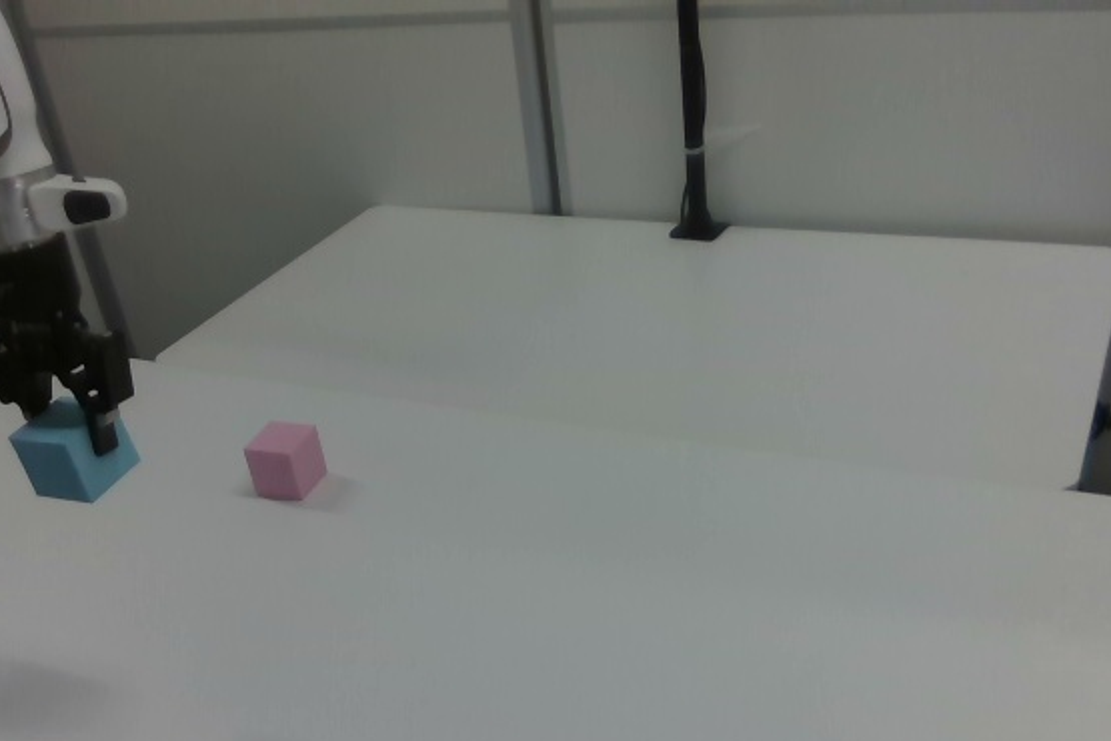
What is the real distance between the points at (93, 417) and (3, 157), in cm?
20.9
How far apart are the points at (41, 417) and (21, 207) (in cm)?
18.7
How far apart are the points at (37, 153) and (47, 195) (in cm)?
3.2
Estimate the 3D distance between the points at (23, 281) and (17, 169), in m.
0.08
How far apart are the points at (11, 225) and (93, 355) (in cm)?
11.0
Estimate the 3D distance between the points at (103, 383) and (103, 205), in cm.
13.5
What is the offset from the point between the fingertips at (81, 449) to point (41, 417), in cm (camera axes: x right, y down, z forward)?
-3.1, -2.6, -0.6
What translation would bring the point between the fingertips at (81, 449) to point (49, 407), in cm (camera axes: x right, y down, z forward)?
-2.7, -3.5, 0.1
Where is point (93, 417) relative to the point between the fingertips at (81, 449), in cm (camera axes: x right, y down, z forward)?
2.2, -2.5, -3.3
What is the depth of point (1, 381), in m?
0.99
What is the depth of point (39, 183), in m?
0.89
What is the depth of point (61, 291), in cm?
92.7
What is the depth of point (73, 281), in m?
0.94
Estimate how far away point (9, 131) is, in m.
0.84
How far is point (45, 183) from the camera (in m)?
0.89
